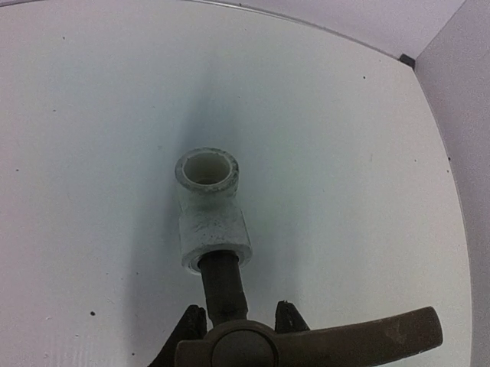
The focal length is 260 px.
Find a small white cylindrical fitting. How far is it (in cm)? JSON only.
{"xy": [211, 223], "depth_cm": 12.9}
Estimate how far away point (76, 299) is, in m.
0.130
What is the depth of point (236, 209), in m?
0.140
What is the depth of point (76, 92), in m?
0.190
